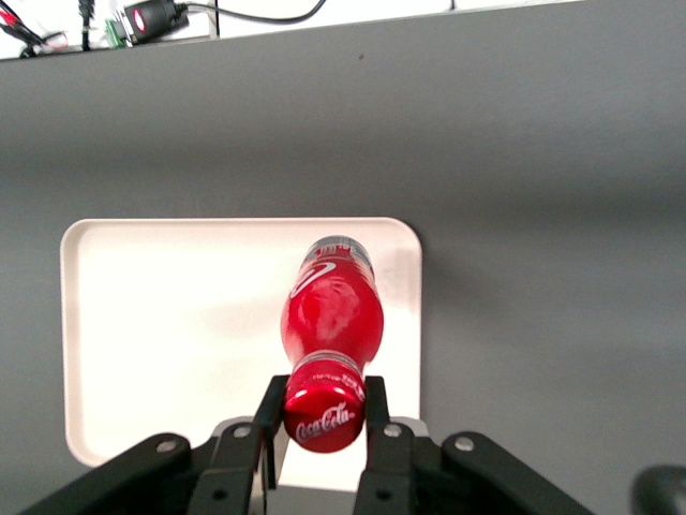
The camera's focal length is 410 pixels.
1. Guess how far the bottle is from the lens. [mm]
about 168 millimeters
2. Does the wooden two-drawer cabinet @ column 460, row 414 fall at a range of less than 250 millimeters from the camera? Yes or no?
wooden two-drawer cabinet not visible
